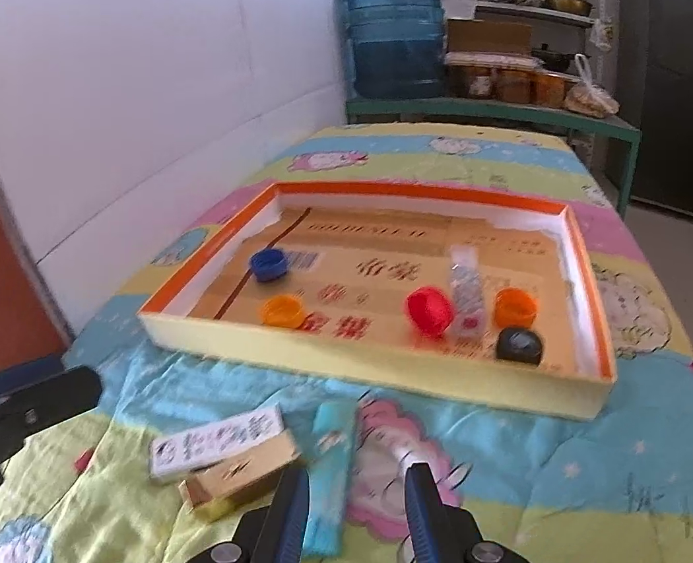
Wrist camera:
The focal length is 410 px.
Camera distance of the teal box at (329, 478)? That's 6.7 in.
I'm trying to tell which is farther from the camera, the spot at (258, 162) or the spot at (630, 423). Probably the spot at (258, 162).
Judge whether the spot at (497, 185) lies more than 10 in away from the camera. Yes.
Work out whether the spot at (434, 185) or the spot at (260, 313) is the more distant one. Farther: the spot at (434, 185)
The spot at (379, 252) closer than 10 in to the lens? No.
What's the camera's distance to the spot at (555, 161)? About 22.6 in from the camera.
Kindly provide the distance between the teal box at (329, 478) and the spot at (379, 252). Roughly 8.1 in.
